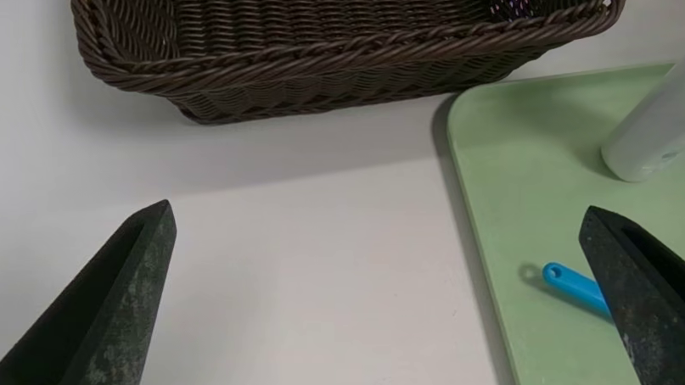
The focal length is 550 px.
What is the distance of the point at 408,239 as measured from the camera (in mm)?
348

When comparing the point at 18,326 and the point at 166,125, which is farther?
the point at 166,125

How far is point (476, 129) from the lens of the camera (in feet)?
1.26

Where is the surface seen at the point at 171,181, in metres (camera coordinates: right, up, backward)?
(-0.114, 0.007, -0.362)

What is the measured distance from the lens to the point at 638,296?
0.332ft

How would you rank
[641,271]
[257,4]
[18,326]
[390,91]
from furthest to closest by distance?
[257,4]
[390,91]
[18,326]
[641,271]

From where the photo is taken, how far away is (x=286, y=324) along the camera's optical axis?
1.054 ft

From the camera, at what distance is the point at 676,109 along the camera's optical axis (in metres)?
0.30

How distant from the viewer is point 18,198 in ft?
1.16

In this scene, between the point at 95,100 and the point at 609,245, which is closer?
the point at 609,245

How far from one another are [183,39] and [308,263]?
189 mm

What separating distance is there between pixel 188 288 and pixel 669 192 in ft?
1.05

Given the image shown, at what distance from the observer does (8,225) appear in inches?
13.62

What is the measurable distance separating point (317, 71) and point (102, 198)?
6.80 inches

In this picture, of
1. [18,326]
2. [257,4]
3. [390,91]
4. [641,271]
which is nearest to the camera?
[641,271]

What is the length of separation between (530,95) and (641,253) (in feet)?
1.02

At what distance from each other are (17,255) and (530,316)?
319mm

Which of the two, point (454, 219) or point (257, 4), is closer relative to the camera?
point (454, 219)

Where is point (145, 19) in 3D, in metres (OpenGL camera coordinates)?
(-0.127, 0.111, -0.360)

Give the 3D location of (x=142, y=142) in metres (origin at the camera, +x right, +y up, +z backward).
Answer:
(-0.137, 0.034, -0.375)

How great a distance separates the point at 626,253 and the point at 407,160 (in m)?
0.27

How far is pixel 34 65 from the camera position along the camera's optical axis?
402 millimetres

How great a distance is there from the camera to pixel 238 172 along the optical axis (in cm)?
36.7
